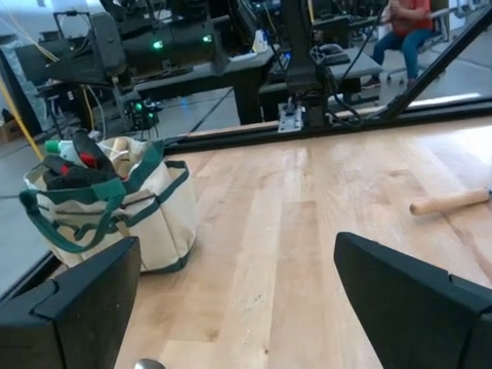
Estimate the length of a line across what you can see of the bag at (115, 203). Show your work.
Real span ≈ 18.7 cm
Opposite edges: (19, 196), (194, 209)
Span in the image = √((194 - 19)² + (209 - 196)²) = 175 px
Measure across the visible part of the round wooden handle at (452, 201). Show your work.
Real span ≈ 9.7 cm
Opposite edges: (410, 210), (489, 194)
Span in the image = √((489 - 410)² + (210 - 194)²) = 81 px
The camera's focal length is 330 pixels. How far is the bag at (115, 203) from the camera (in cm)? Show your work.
Depth = focal length × real span / span in the image = 330 × 18.7 / 175 = 35.3 cm
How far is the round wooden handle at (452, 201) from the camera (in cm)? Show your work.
Depth = focal length × real span / span in the image = 330 × 9.7 / 81 = 39.5 cm
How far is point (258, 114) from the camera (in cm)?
109.0
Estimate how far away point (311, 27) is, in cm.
63.7
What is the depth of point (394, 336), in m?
0.079
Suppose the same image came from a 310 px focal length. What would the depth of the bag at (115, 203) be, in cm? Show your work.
Depth = focal length × real span / span in the image = 310 × 18.7 / 175 = 33.1 cm
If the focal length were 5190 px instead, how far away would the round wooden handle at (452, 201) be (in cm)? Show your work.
Depth = focal length × real span / span in the image = 5190 × 9.7 / 81 = 621.5 cm
